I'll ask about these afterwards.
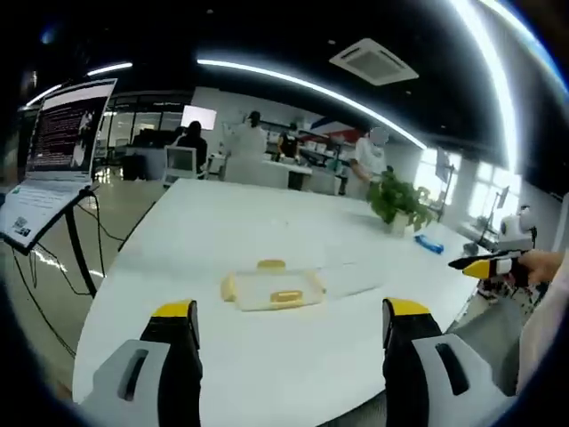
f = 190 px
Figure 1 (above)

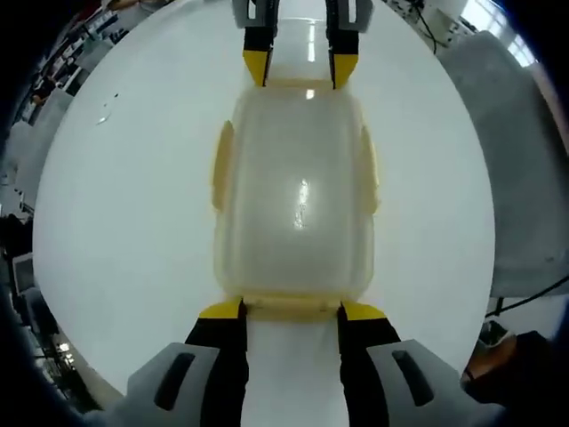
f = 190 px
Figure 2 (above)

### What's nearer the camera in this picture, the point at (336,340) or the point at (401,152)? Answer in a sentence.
The point at (336,340) sits closer.

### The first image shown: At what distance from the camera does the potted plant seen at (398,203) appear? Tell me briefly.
Depth: 78.4cm.

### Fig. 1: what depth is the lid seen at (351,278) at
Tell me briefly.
Close to 43.7cm.

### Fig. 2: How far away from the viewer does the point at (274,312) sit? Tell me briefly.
Roughly 11.4cm from the viewpoint.

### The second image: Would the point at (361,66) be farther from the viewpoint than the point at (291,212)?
yes

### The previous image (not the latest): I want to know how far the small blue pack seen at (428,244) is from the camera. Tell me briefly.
Looks like 74.9cm.

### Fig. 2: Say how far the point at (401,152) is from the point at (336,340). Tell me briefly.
About 16.7cm, straight-line.

